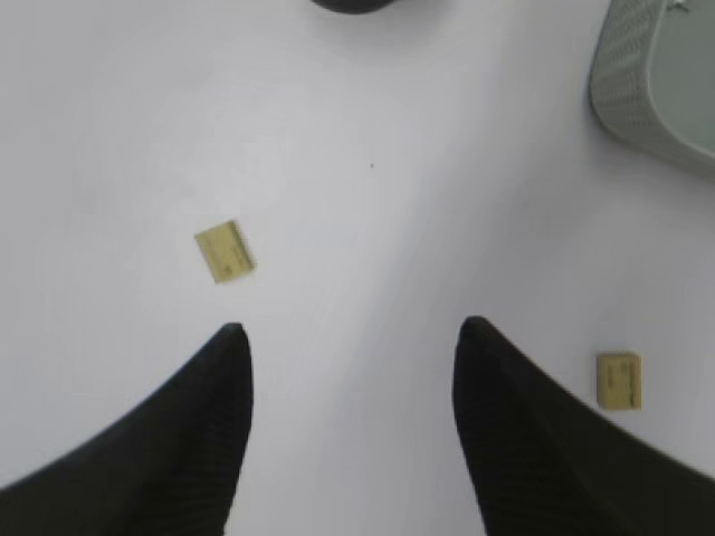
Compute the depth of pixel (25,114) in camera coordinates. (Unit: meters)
0.30 m.

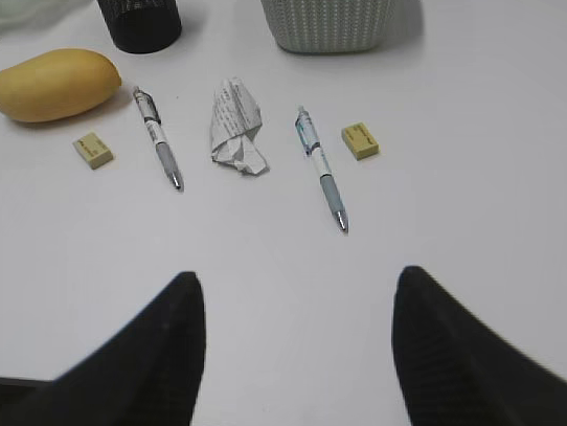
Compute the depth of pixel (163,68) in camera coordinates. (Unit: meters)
0.54 m.

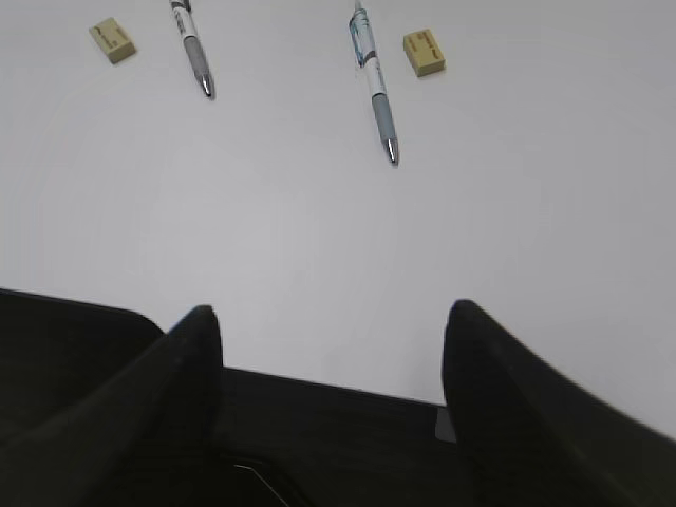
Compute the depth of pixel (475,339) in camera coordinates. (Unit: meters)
0.10 m.

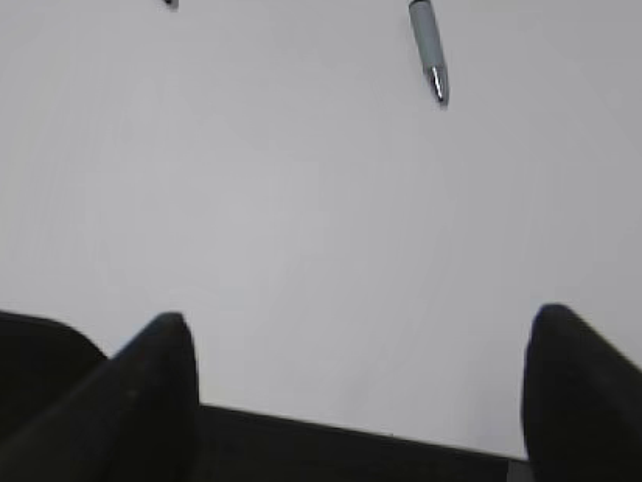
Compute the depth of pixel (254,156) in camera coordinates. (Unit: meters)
0.35 m.

